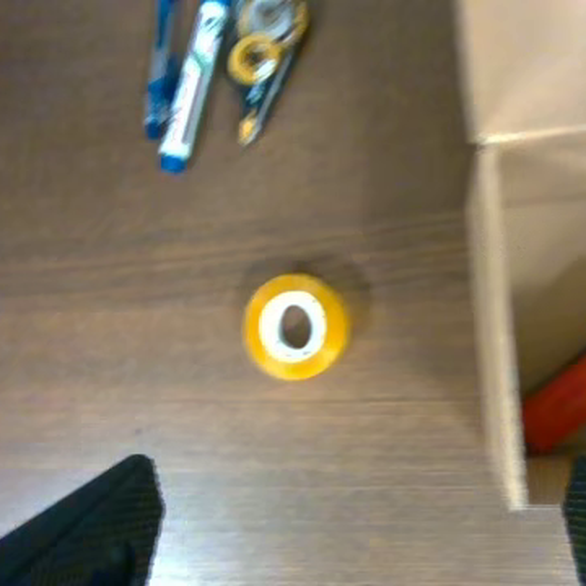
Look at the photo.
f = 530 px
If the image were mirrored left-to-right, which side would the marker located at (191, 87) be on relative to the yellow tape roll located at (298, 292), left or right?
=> right
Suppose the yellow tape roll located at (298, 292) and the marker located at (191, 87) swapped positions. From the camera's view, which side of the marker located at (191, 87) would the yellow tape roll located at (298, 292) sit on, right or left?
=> left
